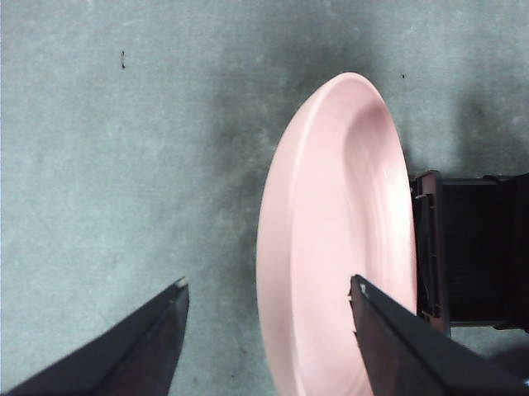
With a tolerance of 28mm, is the gripper pointed at the pink plate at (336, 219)?
Answer: no
I need the approach-axis distance from the fingertips to the pink plate. Measure in millimeters.
Answer: About 121mm.
